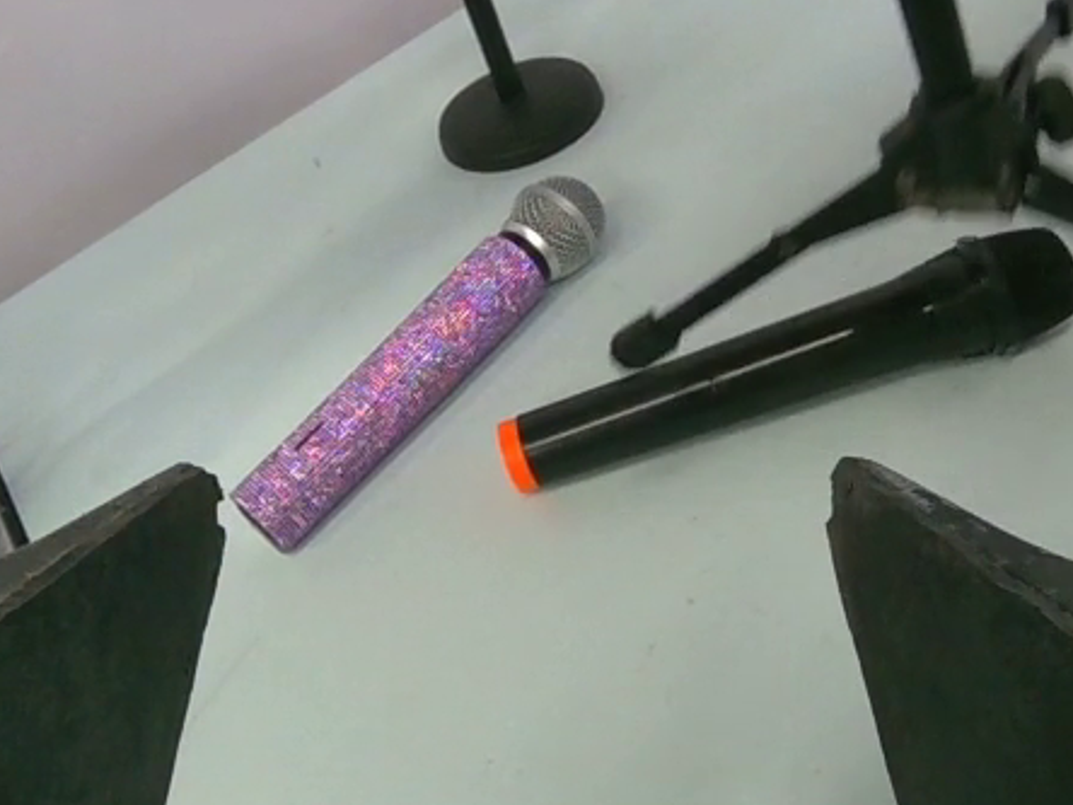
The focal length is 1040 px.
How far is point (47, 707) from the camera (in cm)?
9.5
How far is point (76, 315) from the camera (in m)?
0.689
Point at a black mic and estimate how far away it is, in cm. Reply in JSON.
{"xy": [992, 291], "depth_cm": 40.1}
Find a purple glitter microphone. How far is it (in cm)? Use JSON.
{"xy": [445, 339], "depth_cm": 49.7}
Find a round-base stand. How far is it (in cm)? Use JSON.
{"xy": [501, 139], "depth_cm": 65.3}
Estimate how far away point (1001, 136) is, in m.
0.282
